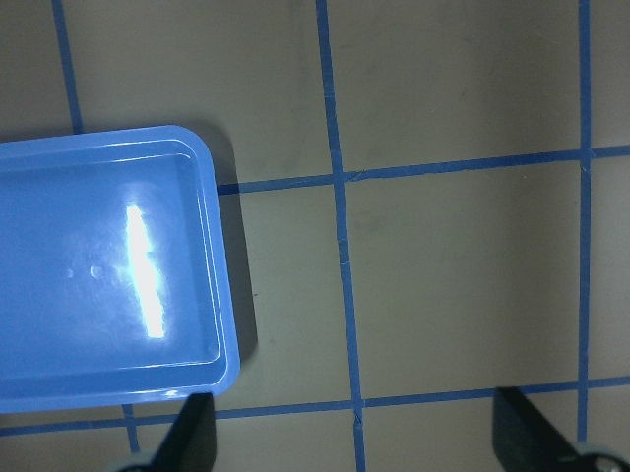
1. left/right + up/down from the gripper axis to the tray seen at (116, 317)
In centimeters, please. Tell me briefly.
Go 21.9 centimetres left and 6.0 centimetres down.
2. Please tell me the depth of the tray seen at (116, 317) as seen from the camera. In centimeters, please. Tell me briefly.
That's 47.1 centimetres.
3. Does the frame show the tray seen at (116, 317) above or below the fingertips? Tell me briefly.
In the frame, the tray seen at (116, 317) is above the fingertips.
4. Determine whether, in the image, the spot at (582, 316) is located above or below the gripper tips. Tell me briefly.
In the image, the spot at (582, 316) is above the gripper tips.
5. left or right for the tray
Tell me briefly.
Left, judging by the image.
